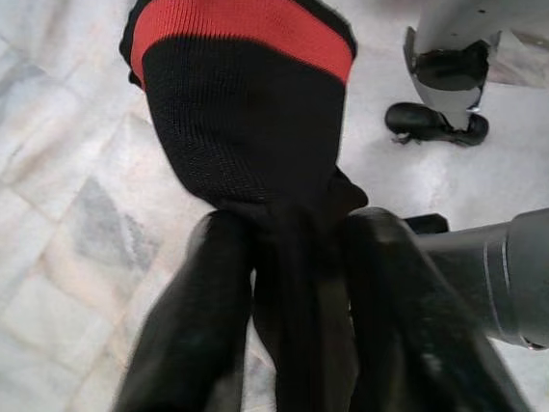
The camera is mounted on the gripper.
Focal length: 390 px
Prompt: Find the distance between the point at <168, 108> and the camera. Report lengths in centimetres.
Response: 9.8 centimetres

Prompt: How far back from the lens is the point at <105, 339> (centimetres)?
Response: 84.2 centimetres

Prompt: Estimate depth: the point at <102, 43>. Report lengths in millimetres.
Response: 904 millimetres

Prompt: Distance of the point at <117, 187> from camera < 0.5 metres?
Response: no

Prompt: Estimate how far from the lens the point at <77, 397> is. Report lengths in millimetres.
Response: 842 millimetres

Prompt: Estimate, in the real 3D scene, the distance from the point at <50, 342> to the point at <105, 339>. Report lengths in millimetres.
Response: 135 millimetres

